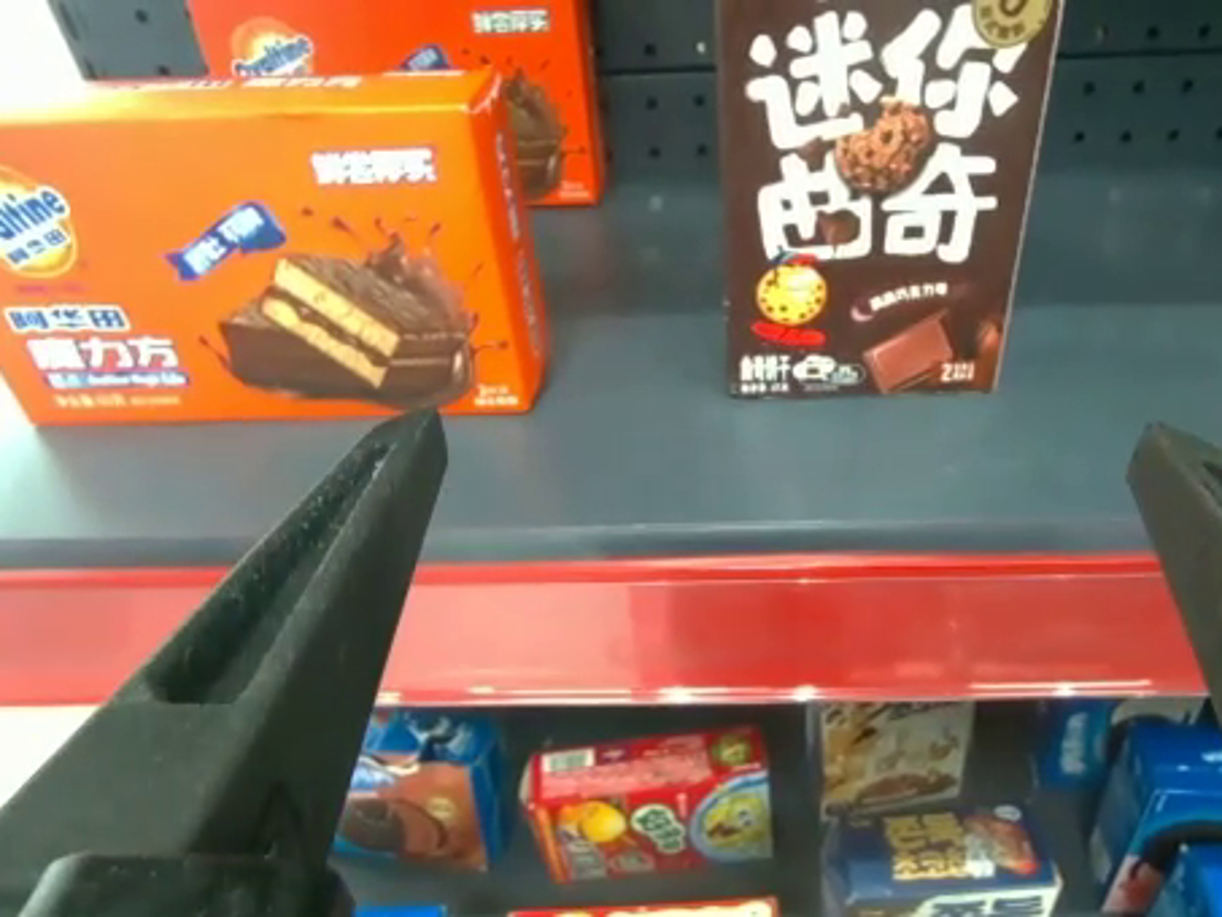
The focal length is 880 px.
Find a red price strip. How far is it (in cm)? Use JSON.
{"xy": [745, 621], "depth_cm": 24.9}
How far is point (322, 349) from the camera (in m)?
0.288
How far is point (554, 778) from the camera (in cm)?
58.1
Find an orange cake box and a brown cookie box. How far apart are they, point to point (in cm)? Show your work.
Orange cake box: pixel (263, 260), depth ≈ 27.1 cm
Brown cookie box: pixel (894, 192), depth ≈ 25.1 cm
Gap in the image plane ≈ 19.2 cm
Depth gap = 27.1 - 25.1 = 2.0 cm
Total distance = √(gap in the image plane² + depth gap²) = √(19.2² + 2.0²) = 19.3 cm
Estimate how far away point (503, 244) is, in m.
0.270
